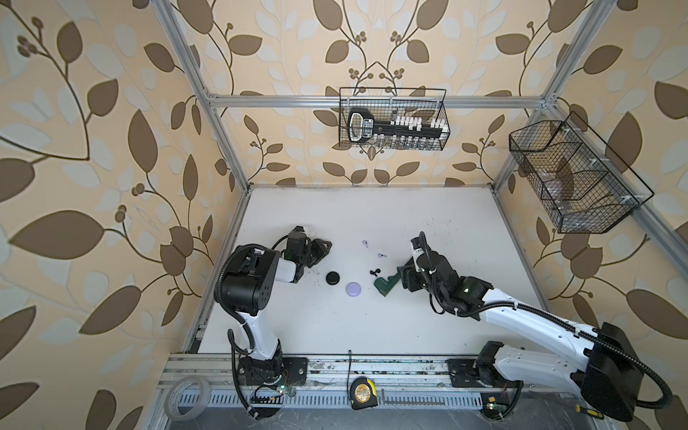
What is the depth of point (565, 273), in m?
0.870
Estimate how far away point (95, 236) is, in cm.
56.6
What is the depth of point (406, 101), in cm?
91.6
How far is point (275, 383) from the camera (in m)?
0.726
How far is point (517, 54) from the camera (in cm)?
82.7
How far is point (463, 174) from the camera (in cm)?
120.0
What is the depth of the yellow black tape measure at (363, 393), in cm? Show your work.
Opposite edges: (349, 393), (377, 393)
Real size ≈ 7.4 cm
Apparent size = 377 − 349 = 28 px
Focal length ≈ 260 px
Depth = focal length × real size ÷ apparent size = 260 × 7.4 ÷ 28 = 68.7 cm
